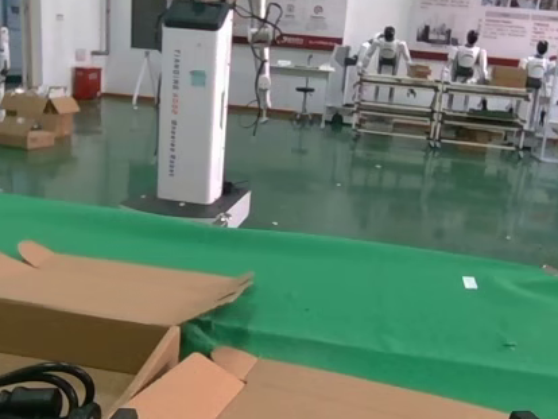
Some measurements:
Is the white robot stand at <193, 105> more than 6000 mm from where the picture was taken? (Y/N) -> N
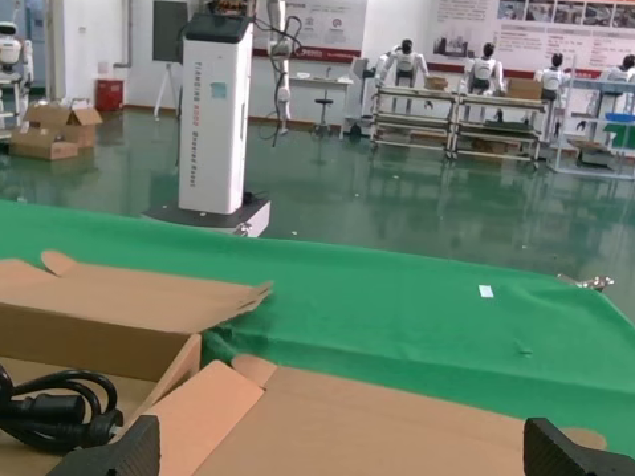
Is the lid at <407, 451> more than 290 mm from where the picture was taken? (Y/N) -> Y
